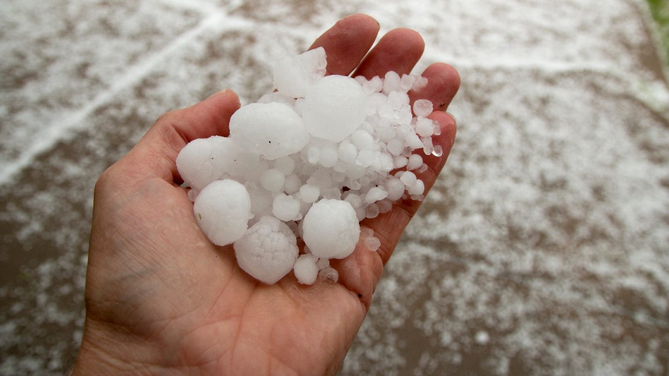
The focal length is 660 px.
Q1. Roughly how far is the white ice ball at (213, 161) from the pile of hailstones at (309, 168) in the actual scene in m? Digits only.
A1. 0.036

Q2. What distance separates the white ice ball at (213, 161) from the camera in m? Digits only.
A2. 0.234

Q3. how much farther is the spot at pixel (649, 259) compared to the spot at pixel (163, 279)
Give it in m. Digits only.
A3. 0.134

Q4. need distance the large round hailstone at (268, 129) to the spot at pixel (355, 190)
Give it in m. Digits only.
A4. 0.046

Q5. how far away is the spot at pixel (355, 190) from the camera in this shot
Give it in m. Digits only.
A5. 0.251

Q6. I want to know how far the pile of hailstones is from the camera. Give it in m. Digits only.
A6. 0.246

